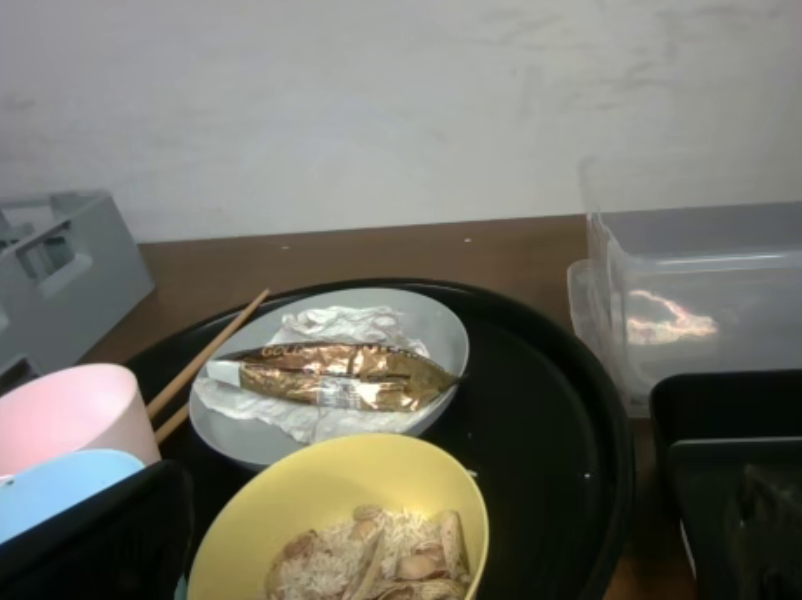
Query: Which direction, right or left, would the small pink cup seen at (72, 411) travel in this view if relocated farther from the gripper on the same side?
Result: Left.
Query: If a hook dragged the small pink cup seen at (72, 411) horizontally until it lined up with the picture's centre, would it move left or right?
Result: Right.
